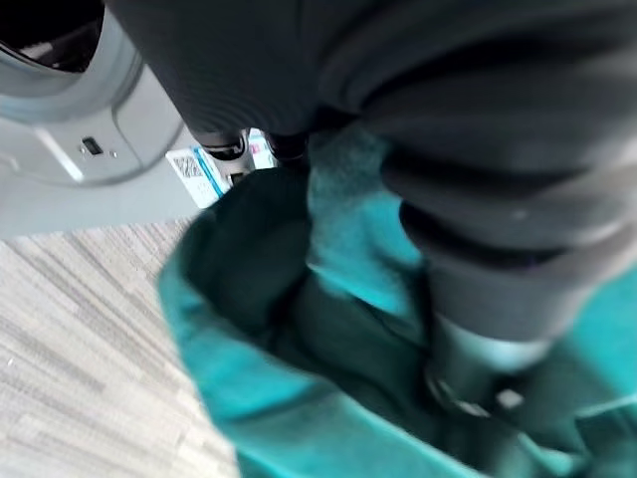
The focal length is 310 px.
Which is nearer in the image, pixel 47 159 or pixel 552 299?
pixel 552 299

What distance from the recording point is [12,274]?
1.713 feet

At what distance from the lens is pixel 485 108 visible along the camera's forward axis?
2.01 inches

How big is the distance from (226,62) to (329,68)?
2.3 centimetres

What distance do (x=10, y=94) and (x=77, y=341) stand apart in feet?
1.707

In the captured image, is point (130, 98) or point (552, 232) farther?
point (130, 98)

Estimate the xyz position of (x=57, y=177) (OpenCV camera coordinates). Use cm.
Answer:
(-27.9, -8.3, 32.1)

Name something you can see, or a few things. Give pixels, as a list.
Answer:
- folds (248, 300)

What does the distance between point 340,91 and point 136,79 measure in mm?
255

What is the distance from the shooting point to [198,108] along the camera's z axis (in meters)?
0.085

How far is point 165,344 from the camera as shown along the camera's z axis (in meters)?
0.808

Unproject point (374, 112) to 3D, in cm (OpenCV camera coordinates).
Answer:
(1.0, -2.9, 6.2)

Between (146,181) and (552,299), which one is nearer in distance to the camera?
(552,299)

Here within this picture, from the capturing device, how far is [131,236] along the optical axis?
28.50 inches

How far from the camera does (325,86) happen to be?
2.68 inches

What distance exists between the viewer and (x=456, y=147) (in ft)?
0.200

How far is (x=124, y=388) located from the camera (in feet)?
2.329

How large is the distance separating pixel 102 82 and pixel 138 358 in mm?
677
